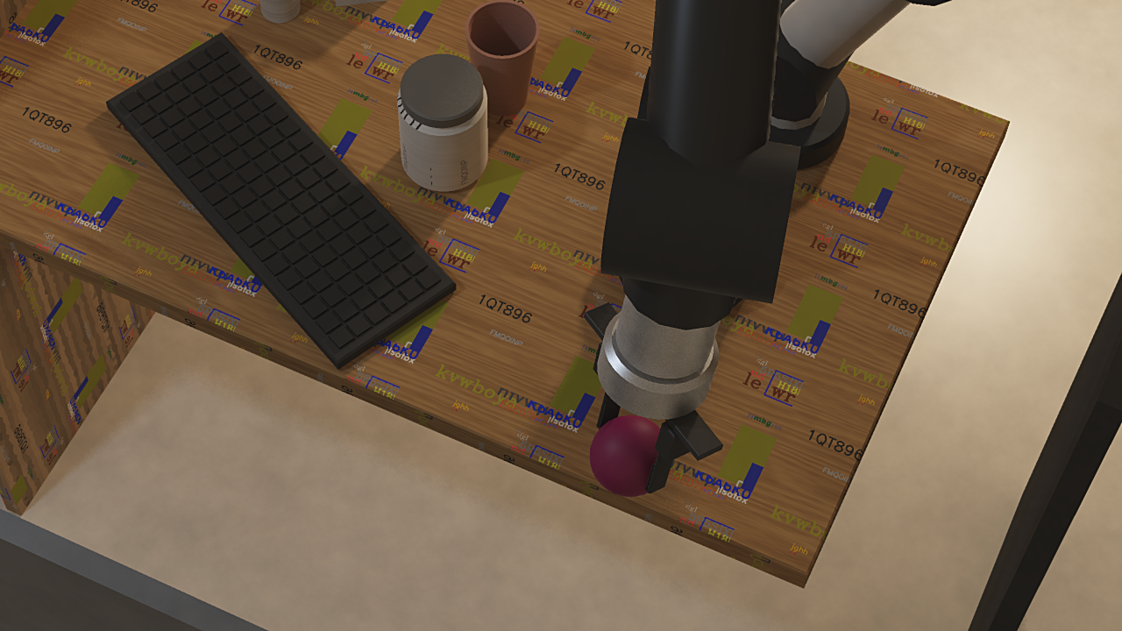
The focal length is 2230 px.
> Estimate the true distance between the ball at pixel [624, 454] and the jar at pixel [443, 123]. I need it in m. No need to be exact. Answer in JSON.
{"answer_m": 0.5}
> How far is the keyboard at pixel [281, 200] from where the picture was taken? I need it in m. No need to be exact. Answer in JSON.
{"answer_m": 2.0}
> From the camera, how far is the cup at pixel [503, 52]? I need it in m. No need to be exact. Answer in JSON.
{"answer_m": 2.1}
> Now determine: the jar at pixel [443, 123] or the ball at pixel [624, 454], which is farther from the camera? Answer in JSON.
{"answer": "jar"}
> What is the distance between the camera and the spot at pixel [730, 322]? I need it in m. No need to be exact. Answer in JSON.
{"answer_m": 2.0}
> Report the depth value at the spot at pixel [267, 56]. I need it in m. No need to be exact. Answer in JSON.
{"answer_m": 2.1}
> Compare the depth of the spot at pixel [676, 314] and the spot at pixel [152, 233]. Which is farther? Answer in JSON.
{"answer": "spot at pixel [152, 233]"}
> Find the depth of the spot at pixel [448, 580]. I need it in m. No need to be exact. Answer in JSON.
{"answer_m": 2.6}
